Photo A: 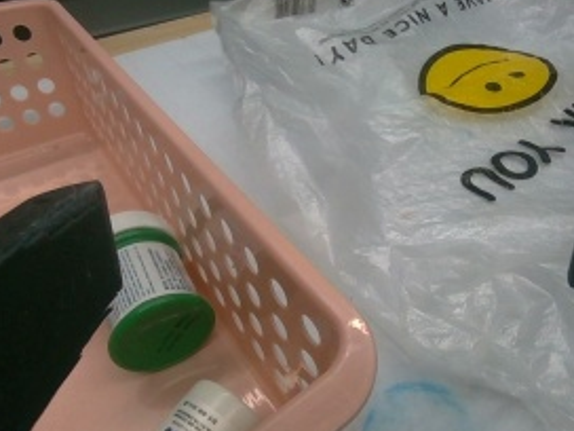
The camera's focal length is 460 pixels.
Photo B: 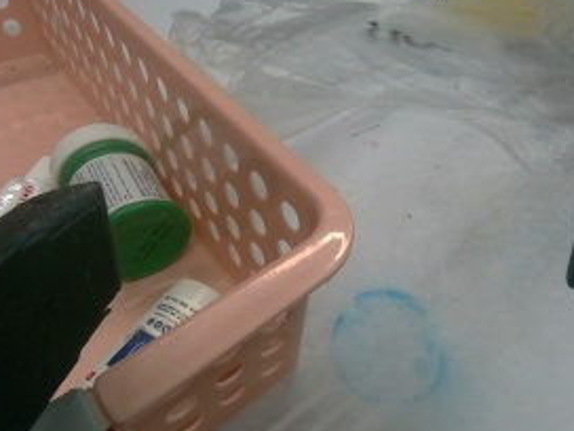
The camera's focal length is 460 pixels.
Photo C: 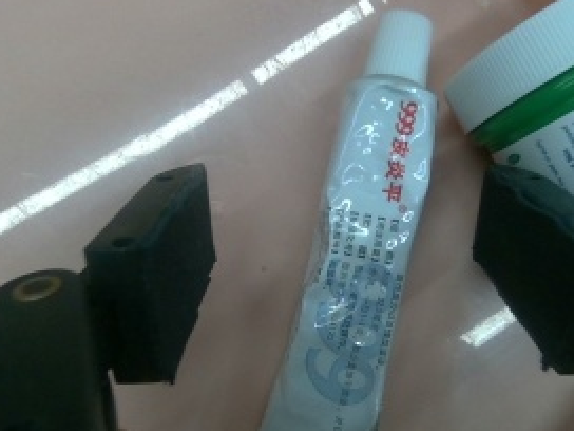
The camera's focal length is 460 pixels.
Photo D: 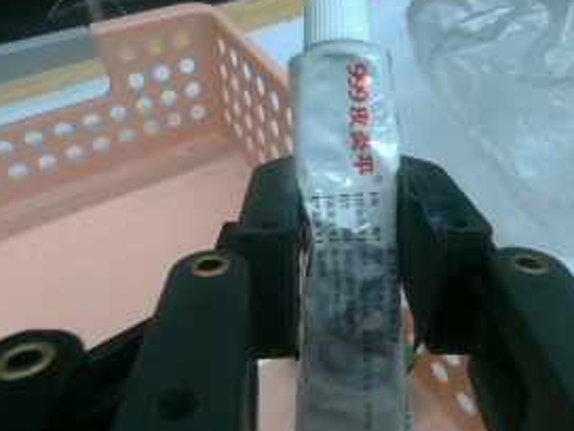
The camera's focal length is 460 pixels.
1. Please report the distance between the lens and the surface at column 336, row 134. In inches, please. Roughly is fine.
It's 4in away.
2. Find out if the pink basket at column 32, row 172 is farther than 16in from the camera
No
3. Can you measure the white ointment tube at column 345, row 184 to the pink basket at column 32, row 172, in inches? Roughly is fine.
Best guess: 9in.
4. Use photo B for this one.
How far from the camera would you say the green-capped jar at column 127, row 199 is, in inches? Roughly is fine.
The camera is 7in from the green-capped jar at column 127, row 199.
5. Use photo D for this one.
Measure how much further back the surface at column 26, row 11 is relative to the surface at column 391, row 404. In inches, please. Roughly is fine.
About 56in.
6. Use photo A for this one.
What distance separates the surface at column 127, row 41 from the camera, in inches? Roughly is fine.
About 18in from the camera.
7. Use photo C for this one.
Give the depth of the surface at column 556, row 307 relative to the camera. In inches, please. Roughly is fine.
I'd estimate 3in.
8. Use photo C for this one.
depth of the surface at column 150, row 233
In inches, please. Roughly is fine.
About 3in.
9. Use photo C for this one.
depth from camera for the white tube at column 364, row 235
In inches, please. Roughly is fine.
Its depth is about 4in.
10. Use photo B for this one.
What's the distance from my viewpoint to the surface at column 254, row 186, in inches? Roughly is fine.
Close to 5in.
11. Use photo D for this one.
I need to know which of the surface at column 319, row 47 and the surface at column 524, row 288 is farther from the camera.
the surface at column 319, row 47
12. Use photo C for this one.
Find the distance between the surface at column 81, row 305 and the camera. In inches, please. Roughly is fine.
Somewhere near 3in.
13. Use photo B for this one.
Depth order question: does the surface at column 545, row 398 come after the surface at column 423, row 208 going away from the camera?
No
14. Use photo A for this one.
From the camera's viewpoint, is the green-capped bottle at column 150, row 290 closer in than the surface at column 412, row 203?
Yes
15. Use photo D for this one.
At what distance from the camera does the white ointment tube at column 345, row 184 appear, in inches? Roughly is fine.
Roughly 4in from the viewpoint.
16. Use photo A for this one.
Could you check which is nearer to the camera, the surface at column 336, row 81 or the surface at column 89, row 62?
Closer: the surface at column 89, row 62
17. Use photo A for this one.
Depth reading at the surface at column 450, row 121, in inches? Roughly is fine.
Roughly 12in from the viewpoint.
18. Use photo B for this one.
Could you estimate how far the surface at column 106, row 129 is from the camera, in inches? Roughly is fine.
The surface at column 106, row 129 sits about 8in away.
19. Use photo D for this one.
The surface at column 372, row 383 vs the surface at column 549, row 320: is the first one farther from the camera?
Yes
